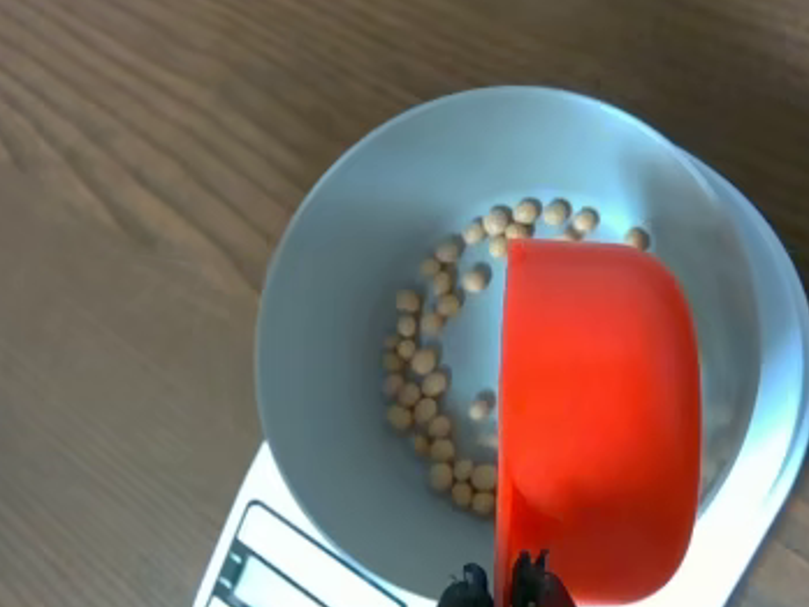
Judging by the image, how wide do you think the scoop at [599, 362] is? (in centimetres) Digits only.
3.0
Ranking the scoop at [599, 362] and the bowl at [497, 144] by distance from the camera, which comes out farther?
bowl
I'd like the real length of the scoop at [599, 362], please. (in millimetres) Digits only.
55
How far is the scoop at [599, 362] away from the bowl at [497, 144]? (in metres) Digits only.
0.099
